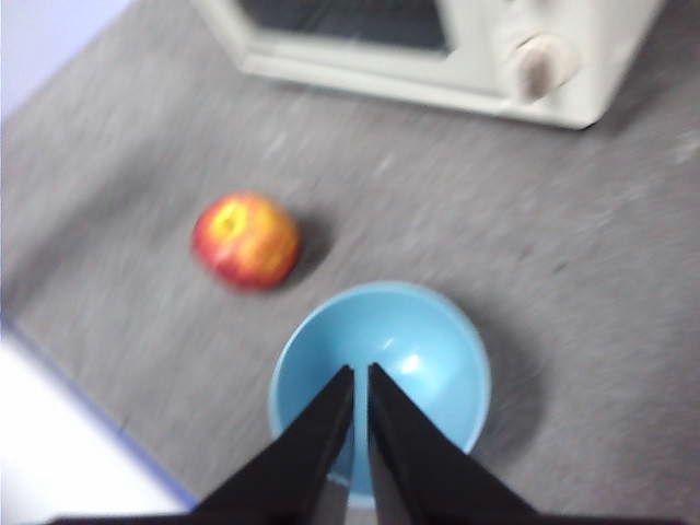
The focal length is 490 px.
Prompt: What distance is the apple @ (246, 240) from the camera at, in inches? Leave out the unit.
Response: 13.7

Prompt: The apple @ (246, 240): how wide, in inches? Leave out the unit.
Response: 3.1

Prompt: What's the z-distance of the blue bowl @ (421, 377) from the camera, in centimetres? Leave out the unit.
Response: 30.9

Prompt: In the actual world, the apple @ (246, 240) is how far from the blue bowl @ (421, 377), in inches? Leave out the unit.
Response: 6.0

